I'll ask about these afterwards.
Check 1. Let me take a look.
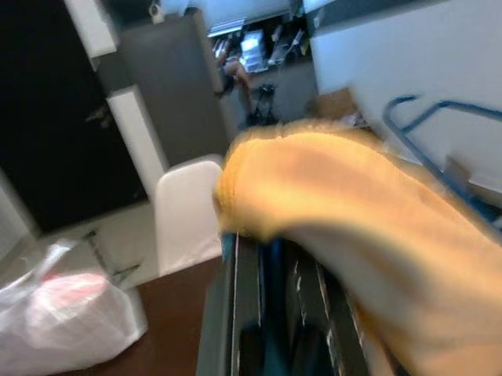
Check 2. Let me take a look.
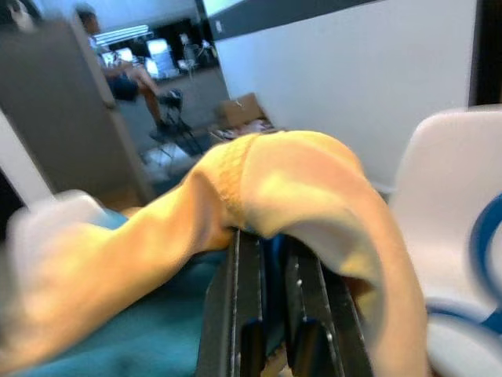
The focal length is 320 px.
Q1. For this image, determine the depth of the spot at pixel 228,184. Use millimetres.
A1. Somewhere near 84 millimeters.

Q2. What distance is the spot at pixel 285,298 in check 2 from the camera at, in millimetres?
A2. Close to 72 millimeters.

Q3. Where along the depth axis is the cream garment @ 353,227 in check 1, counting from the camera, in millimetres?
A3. About 75 millimeters.

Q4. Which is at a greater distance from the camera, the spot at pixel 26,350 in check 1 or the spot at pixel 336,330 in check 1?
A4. I'd go with the spot at pixel 26,350 in check 1.

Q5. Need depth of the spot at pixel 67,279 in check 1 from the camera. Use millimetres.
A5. The spot at pixel 67,279 in check 1 sits about 501 millimeters away.

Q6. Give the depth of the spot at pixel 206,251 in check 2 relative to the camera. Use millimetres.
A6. 99 millimeters or so.

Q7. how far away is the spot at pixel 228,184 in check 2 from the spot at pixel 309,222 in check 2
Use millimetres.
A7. Somewhere around 24 millimeters.

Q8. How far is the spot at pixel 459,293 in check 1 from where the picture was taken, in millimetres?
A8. 74 millimeters.

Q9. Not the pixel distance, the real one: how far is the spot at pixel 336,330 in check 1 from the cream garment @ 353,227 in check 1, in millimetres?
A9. Around 23 millimeters.

